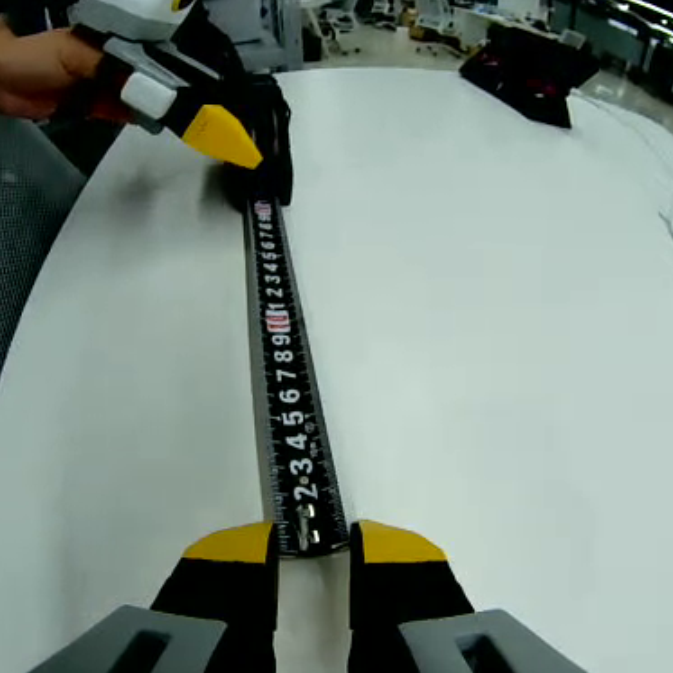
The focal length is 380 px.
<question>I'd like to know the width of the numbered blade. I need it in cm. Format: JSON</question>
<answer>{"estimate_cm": 2.5}</answer>
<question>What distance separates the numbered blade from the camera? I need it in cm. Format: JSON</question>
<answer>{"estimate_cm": 14.2}</answer>
